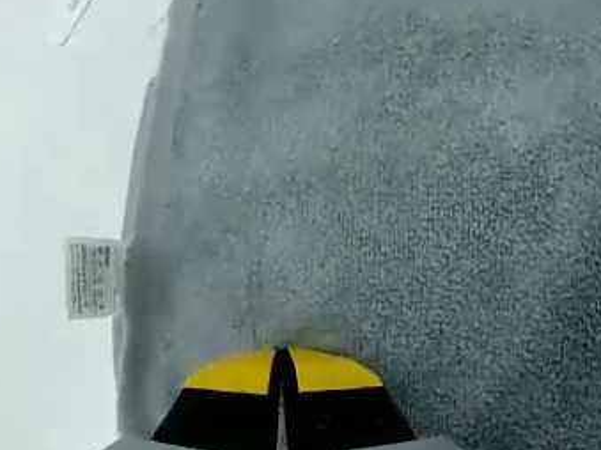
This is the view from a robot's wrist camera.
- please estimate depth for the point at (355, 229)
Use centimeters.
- 12.0 cm.
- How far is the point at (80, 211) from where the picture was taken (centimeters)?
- 18.3 cm.
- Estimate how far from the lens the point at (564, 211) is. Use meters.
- 0.095 m.
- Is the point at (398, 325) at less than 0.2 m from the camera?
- Yes.
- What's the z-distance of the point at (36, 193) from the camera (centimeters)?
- 20.6 cm.
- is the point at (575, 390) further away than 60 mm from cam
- Yes.
